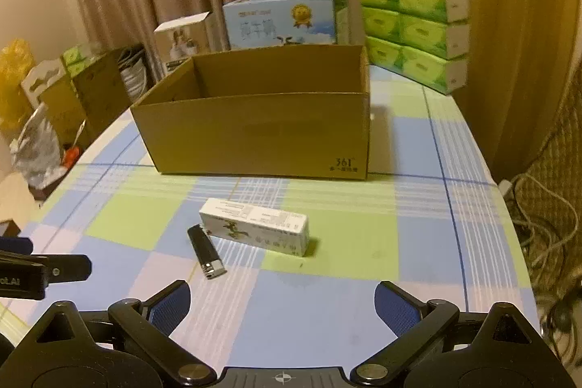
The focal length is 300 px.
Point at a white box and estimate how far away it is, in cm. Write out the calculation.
Location: (275, 230)
Edges: (250, 245), (258, 206)
Apparent size = √((258 - 250)² + (245 - 206)²) = 40 px
True size ≈ 4.5 cm
Distance = focal length × true size / apparent size = 300 × 4.5 / 40 = 33.8 cm
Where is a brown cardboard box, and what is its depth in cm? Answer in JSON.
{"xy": [280, 111], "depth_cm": 34.7}
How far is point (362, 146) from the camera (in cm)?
36.1
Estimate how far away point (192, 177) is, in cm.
45.7
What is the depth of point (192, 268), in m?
0.332
